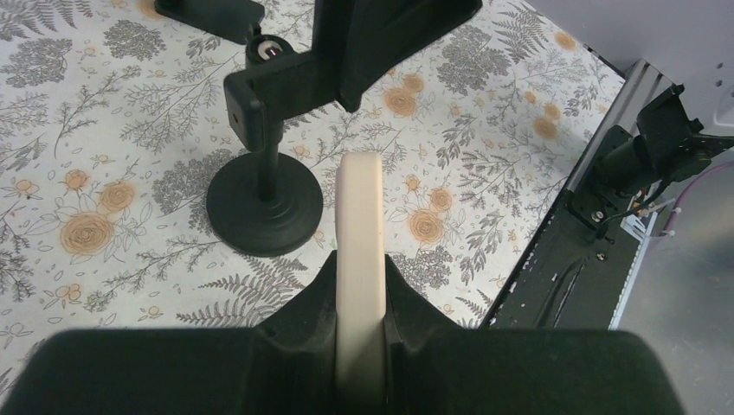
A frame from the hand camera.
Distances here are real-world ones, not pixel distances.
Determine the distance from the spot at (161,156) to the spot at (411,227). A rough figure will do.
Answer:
0.27 m
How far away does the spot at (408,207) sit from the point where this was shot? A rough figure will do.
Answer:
0.42 m
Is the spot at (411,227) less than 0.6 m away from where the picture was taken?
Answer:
yes
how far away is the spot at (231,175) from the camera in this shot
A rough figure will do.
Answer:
0.37 m
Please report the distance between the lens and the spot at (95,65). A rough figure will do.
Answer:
0.39 m
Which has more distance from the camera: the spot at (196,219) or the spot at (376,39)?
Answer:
the spot at (196,219)
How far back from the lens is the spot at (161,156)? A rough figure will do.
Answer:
0.37 m
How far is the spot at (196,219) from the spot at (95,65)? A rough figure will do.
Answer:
0.21 m
